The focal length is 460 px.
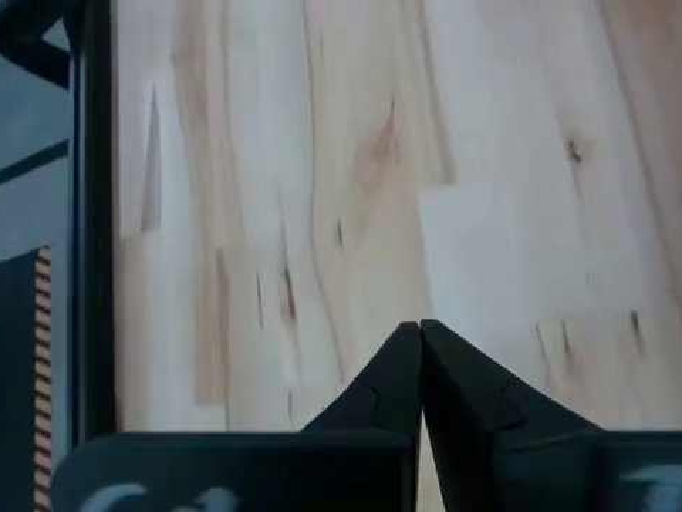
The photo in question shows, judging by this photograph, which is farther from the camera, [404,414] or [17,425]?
[17,425]

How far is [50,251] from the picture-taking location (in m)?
1.873

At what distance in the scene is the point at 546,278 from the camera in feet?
0.619

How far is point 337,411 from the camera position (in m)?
0.063

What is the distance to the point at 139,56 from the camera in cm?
34.6

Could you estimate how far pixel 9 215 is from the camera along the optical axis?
2059 mm

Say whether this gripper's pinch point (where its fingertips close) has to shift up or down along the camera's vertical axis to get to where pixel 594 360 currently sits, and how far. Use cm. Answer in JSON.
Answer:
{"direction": "down", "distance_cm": 2.1}

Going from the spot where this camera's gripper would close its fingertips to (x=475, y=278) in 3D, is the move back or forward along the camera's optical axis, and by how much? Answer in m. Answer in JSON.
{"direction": "forward", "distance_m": 0.095}

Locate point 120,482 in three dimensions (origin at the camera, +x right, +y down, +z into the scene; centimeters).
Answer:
(-1.7, 1.8, 3.7)

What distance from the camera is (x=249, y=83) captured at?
289mm

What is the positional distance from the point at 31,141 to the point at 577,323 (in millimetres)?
2391

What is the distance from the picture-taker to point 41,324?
6.032 ft

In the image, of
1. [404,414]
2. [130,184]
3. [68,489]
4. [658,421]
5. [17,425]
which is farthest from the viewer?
[17,425]

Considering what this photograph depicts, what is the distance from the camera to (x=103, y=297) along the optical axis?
1.053 feet

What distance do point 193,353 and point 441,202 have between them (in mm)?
172

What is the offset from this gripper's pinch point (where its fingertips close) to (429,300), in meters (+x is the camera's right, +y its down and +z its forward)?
(0.024, 0.001, 0.105)

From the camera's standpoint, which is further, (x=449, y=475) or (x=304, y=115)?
(x=304, y=115)

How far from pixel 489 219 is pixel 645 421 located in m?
0.101

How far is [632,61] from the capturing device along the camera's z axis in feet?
0.601

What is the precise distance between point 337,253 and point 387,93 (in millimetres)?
88

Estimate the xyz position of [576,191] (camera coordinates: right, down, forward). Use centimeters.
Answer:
(9.9, -2.7, 18.7)

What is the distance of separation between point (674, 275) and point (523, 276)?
56mm

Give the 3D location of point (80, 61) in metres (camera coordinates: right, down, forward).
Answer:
(-0.195, -0.146, 0.360)

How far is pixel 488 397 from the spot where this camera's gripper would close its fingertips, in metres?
0.043

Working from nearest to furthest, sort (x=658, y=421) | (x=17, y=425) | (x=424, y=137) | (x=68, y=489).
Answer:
1. (x=68, y=489)
2. (x=658, y=421)
3. (x=424, y=137)
4. (x=17, y=425)

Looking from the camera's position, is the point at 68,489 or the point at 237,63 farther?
the point at 237,63
